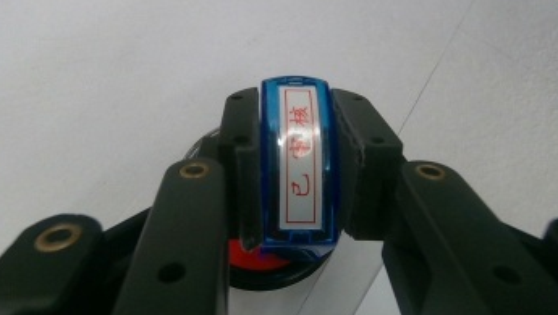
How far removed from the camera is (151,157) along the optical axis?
0.150 metres

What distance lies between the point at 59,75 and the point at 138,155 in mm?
56

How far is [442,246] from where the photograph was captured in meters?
0.061

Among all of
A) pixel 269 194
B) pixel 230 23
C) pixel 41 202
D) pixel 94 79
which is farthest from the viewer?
pixel 230 23

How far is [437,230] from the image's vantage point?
0.064 meters

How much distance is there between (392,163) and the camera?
8.4 centimetres

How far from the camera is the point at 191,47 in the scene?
6.80 inches

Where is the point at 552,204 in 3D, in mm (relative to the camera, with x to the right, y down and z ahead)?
(130, 22, 170)

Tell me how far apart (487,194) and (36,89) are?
213mm

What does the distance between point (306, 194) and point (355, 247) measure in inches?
2.69

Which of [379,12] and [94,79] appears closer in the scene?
[94,79]

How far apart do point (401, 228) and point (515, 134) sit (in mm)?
139

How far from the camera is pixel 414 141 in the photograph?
17.1 cm

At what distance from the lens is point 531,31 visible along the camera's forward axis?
0.688 ft

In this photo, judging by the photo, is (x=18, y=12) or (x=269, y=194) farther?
(x=18, y=12)

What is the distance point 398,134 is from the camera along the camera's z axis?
0.563 feet

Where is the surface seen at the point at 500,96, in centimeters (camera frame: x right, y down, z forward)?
(11.8, -3.3, 18.9)

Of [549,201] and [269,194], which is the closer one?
[269,194]

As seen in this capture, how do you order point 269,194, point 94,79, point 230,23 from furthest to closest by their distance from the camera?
point 230,23, point 94,79, point 269,194

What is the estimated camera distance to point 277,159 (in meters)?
0.092

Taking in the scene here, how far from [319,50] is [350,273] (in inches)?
4.35

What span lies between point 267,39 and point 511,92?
13.4 centimetres

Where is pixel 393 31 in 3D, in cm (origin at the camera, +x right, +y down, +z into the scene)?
(6.3, -7.0, 19.5)
